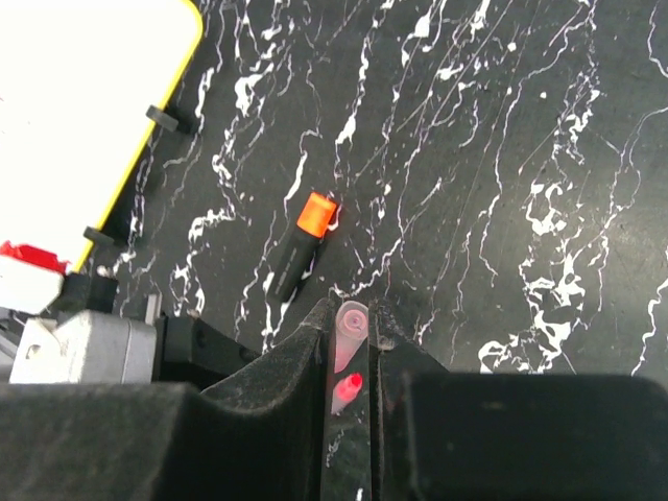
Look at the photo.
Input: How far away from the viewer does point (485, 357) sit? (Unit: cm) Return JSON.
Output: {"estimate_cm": 35.6}
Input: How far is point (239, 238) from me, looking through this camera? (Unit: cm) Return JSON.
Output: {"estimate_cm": 46.7}
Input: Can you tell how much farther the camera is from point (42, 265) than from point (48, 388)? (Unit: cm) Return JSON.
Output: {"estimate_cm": 11.3}
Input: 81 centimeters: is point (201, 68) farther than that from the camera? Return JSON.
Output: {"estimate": false}
